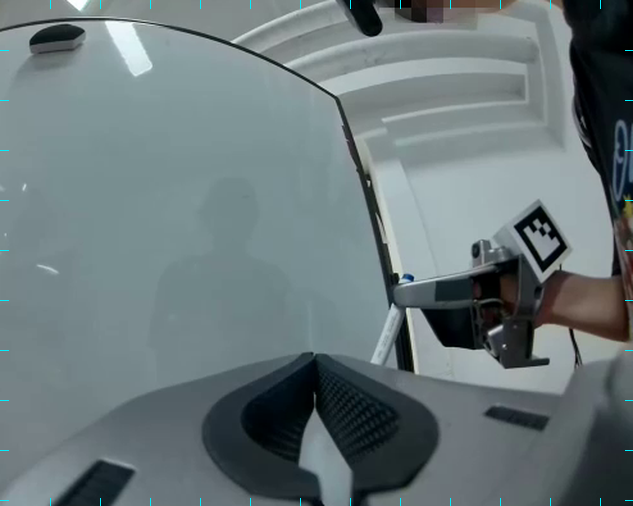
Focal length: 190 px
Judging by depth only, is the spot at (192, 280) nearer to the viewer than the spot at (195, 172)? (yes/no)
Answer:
Yes.
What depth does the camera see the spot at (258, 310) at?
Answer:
7.7 inches.
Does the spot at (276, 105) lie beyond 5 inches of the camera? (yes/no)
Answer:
Yes.
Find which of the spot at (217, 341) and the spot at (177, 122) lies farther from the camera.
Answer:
The spot at (177, 122).
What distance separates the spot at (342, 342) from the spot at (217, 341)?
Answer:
6.3 inches.
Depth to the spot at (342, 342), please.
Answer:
9.8 inches.
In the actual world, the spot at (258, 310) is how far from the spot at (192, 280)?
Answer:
2.9 inches.
